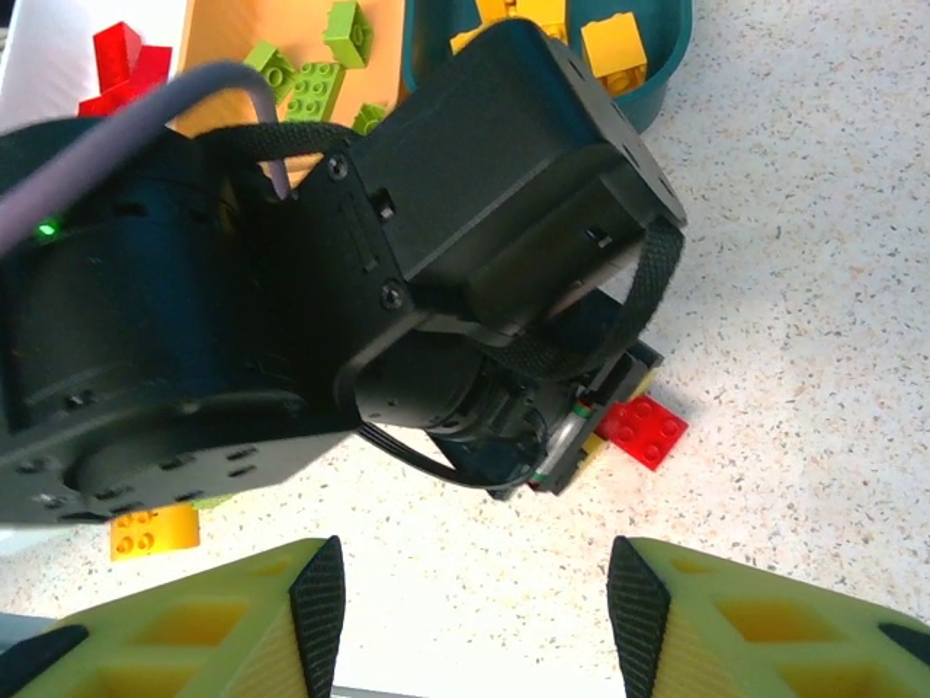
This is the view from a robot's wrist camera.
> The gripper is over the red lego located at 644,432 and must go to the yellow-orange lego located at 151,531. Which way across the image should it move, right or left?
left
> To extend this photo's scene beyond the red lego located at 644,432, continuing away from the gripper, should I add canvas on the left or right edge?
right
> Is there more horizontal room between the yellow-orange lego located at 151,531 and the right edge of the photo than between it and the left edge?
yes
